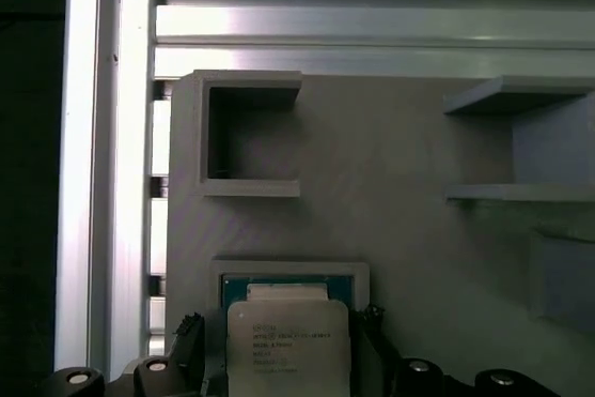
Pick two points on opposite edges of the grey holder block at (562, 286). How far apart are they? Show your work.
Real size ≈ 2.9 cm
Endpoints: (562, 240), (562, 322)
Size in pixels = 322 − 240 = 82 px
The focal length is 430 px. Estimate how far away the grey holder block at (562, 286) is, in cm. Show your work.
Depth = focal length × real size ÷ size in pixels = 430 × 2.9 ÷ 82 = 15.2 cm
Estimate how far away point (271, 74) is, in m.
0.130
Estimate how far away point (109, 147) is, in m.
0.176
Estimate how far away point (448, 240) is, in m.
0.164
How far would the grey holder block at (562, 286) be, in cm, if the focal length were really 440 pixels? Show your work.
Depth = focal length × real size ÷ size in pixels = 440 × 2.9 ÷ 82 = 15.6 cm
